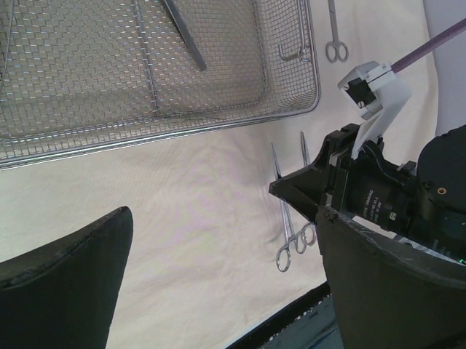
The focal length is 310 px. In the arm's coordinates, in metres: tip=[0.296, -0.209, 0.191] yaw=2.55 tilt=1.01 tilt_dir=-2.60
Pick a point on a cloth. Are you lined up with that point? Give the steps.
Cloth: at (205, 287)
Going straight down, the gripper lands at: (120, 193)
Error right in the picture ≈ 0.094 m
Error up in the picture ≈ -0.111 m
Picture right, in the arm's axes = (cos(yaw), sin(yaw)) = (cos(2.55), sin(2.55)) = (-0.830, 0.558)
Picture up, in the arm's axes = (-sin(yaw), cos(yaw)) = (-0.558, -0.830)
Move = error right × picture right + error up × picture up = 0.094 × (-0.830, 0.558) + (-0.111) × (-0.558, -0.830) = (-0.016, 0.145) m
Goal = tip + move = (0.296, -0.209) + (-0.016, 0.145) = (0.280, -0.064) m
Length of the move = √((-0.016)² + 0.145²) = 0.146 m
Lined up (within 0.02 m)? 0.146 ≥ 0.02, so no
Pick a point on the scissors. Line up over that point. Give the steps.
Scissors: at (333, 46)
Going straight down, the gripper lands at: (120, 193)
Error right in the picture ≈ 0.312 m
Error up in the picture ≈ 0.207 m
Picture right, in the arm's axes = (cos(yaw), sin(yaw)) = (cos(2.55), sin(2.55)) = (-0.830, 0.558)
Picture up, in the arm's axes = (-sin(yaw), cos(yaw)) = (-0.558, -0.830)
Move = error right × picture right + error up × picture up = 0.312 × (-0.830, 0.558) + 0.207 × (-0.558, -0.830) = (-0.374, 0.002) m
Goal = tip + move = (0.296, -0.209) + (-0.374, 0.002) = (-0.078, -0.207) m
Length of the move = √((-0.374)² + 0.002²) = 0.374 m
Lined up to begin with (within 0.02 m)? 0.374 ≥ 0.02, so no
